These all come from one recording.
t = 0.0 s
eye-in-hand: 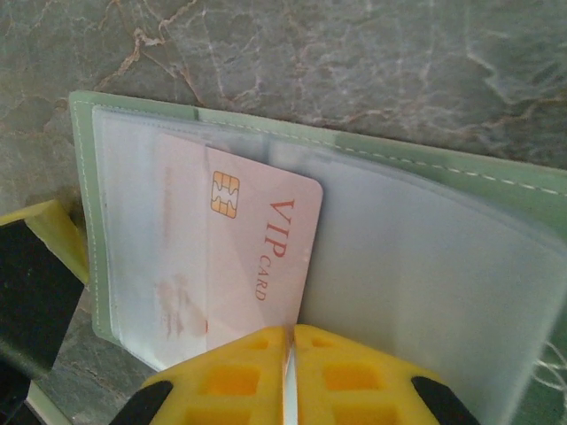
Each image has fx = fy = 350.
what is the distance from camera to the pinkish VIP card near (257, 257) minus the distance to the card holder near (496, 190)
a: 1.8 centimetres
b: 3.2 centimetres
b
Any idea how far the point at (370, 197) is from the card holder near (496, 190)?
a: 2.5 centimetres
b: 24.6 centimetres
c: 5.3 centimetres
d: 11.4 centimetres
a
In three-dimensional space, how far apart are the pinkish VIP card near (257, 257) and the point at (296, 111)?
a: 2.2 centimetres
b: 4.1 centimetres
b
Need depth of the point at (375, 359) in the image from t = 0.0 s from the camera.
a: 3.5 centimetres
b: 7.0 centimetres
b
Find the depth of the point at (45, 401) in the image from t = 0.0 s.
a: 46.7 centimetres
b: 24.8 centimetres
b
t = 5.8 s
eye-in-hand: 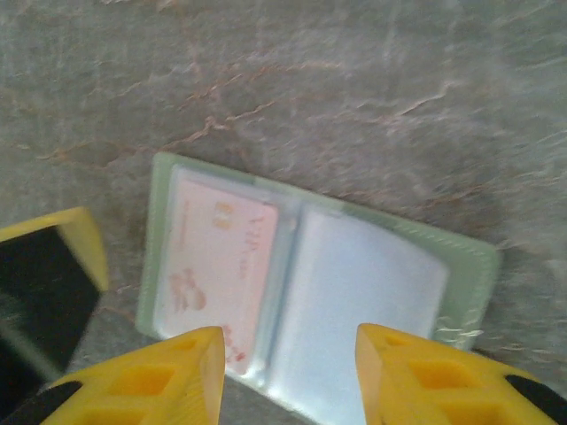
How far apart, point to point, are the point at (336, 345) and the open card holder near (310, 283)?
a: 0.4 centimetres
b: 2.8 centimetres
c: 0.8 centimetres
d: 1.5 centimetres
b
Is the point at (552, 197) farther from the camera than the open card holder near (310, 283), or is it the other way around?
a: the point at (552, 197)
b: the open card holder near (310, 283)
b
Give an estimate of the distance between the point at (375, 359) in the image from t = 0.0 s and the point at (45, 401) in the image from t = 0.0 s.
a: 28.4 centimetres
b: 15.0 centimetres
a
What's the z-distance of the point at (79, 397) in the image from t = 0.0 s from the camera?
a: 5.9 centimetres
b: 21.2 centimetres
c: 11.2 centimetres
b
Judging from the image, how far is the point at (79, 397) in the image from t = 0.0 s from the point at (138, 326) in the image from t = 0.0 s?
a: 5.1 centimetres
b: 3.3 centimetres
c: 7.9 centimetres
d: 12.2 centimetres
d
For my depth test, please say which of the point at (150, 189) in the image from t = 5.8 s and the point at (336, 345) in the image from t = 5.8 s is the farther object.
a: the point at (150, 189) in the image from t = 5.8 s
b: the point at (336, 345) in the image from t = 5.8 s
a
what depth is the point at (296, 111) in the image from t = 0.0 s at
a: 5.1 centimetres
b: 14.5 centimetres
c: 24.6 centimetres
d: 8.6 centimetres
d
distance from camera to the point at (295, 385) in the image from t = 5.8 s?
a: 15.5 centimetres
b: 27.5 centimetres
a
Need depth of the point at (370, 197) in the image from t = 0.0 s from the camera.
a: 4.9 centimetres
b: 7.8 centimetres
b
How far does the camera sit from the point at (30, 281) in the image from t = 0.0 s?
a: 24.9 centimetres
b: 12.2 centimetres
b
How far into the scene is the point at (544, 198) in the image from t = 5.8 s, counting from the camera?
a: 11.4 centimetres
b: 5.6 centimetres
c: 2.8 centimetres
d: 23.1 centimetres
a
